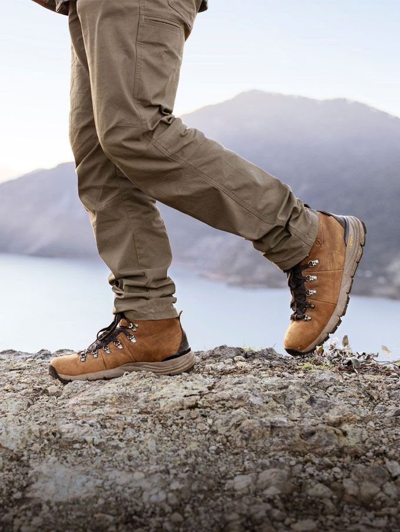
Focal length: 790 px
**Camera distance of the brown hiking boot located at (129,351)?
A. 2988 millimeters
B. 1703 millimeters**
B

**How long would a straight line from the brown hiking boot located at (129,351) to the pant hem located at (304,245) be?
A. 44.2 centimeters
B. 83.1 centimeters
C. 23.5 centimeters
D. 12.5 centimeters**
A

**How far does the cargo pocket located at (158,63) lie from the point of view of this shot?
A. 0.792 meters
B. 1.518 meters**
B

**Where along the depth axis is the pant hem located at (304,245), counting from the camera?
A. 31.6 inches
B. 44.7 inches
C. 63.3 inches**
C

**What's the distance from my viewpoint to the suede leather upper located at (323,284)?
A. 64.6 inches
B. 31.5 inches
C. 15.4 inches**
A

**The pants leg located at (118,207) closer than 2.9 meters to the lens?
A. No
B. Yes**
B

